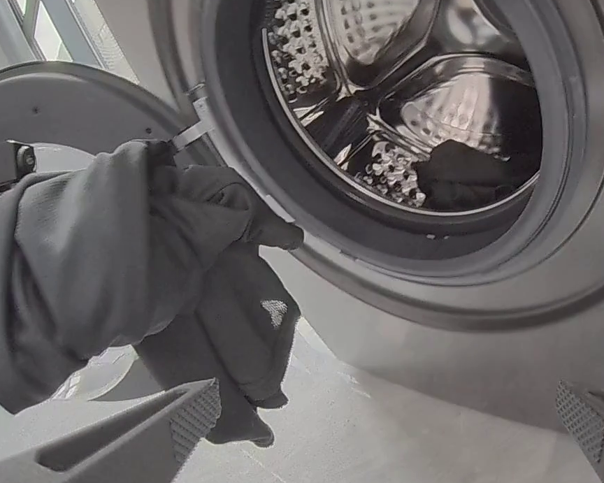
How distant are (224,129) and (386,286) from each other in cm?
24.4

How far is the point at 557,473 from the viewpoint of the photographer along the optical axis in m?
0.349

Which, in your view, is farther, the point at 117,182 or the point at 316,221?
the point at 316,221

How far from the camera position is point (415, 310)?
37.9cm

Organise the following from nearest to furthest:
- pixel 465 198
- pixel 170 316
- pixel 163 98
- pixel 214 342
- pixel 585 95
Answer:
pixel 585 95 → pixel 170 316 → pixel 214 342 → pixel 465 198 → pixel 163 98

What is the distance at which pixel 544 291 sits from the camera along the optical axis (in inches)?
9.56

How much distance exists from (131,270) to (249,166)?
251 mm

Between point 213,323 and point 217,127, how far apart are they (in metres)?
0.232

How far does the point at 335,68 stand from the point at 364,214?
1.022 feet

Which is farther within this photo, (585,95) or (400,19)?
(400,19)

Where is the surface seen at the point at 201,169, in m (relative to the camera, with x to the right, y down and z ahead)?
(-0.063, -0.043, 0.223)

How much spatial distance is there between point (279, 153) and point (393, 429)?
45.4 centimetres

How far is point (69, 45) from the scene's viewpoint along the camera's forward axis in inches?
84.87

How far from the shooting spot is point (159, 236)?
189 millimetres

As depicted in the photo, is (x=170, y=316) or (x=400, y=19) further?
(x=400, y=19)

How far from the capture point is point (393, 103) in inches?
22.04

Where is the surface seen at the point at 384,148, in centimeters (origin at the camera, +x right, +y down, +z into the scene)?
(13.7, -15.8, 59.2)

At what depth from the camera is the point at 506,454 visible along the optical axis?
1.339 feet

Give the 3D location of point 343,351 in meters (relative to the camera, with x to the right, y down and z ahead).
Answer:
(0.070, 0.197, 0.636)

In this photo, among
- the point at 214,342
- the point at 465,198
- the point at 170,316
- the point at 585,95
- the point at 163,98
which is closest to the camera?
the point at 585,95

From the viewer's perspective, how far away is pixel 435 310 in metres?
0.356

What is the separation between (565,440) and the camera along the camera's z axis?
0.371 meters

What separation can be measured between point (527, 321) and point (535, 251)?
0.090 m
